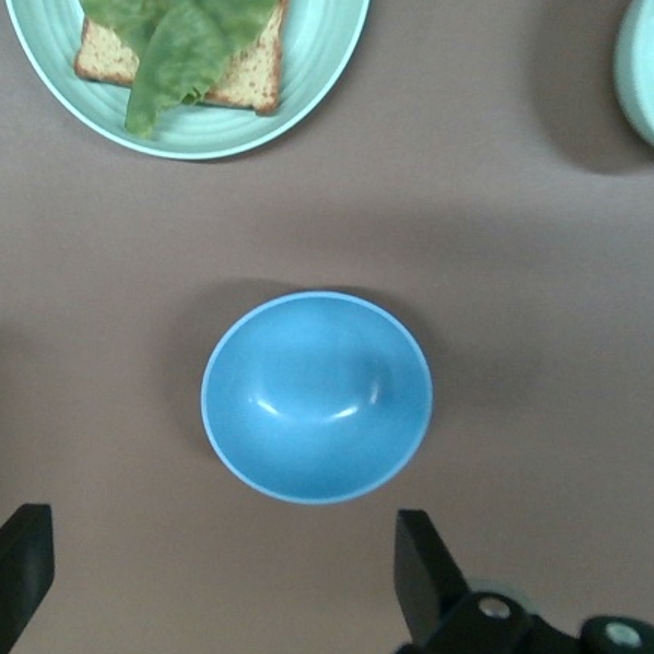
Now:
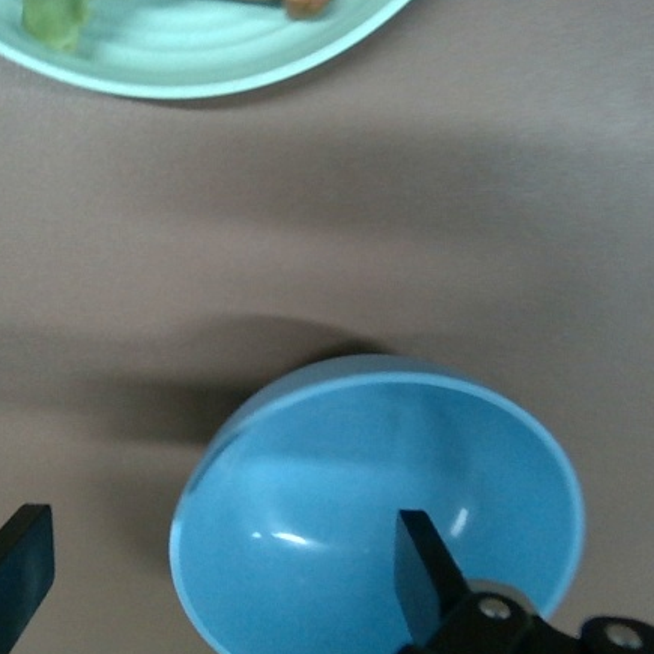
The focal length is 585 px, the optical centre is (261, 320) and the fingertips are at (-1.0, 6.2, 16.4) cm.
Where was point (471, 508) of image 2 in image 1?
[377, 391]
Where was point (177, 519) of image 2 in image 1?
[205, 378]
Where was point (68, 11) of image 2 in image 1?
[148, 119]
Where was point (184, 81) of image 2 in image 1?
[204, 150]
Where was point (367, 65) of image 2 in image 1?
[303, 135]
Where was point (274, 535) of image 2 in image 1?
[262, 404]
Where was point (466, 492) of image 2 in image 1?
[374, 381]
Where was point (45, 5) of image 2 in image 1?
[137, 117]
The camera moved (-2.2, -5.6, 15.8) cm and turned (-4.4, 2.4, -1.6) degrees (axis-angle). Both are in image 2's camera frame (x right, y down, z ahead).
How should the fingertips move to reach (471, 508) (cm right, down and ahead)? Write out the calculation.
Same point in image 1: (377, 391)
Lens distortion: small
Corrected for the turn = (377, 391) rotated by (4.4, -2.4, 1.6) degrees = (350, 348)
Parallax in y = 348 - 508 = -160 px
Pixels from centre = 348 - 320 = 28 px
Depth = (focal length * move down - pixels from centre * move ahead) / parallax = (585 * (-5.6) - 28 * 15.8) / (-160) = (-3276 - 442.4) / (-160) = -3718.4 / (-160) = 23.2 cm
Right of the camera = (x - centre x) * depth / focal length = (471 - 261) * 23.2 / 585 = 8.3 cm
Down from the camera = (y - centre y) * depth / focal length = (508 - 320) * 23.2 / 585 = 7.5 cm
Offset = (right, down, depth) - fingertips = (8.3, 7.5, 23.2) - (-1.0, 6.2, 16.4) = (9.3, 1.3, 6.8) cm
Is that point where the fingertips would close? no
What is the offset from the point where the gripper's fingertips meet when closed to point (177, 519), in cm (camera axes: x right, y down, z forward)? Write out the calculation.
Same point in image 1: (205, 378)
Lens distortion: small
Corrected for the turn = (205, 378) rotated by (4.4, -2.4, 1.6) degrees = (179, 331)
Parallax in y = 331 - 519 = -188 px
Pixels from centre = 331 - 320 = 11 px
Depth = (focal length * move down - pixels from centre * move ahead) / parallax = (585 * (-5.6) - 11 * 15.8) / (-188) = (-3276 - 173.8) / (-188) = -3449.8 / (-188) = 18.4 cm
Right of the camera = (x - centre x) * depth / focal length = (177 - 261) * 18.4 / 585 = -2.6 cm
Down from the camera = (y - centre y) * depth / focal length = (519 - 320) * 18.4 / 585 = 6.3 cm
Offset = (right, down, depth) - fingertips = (-2.6, 6.3, 18.4) - (-1.0, 6.2, 16.4) = (-1.6, 0.1, 2.0) cm
Is that point where the fingertips would close? no
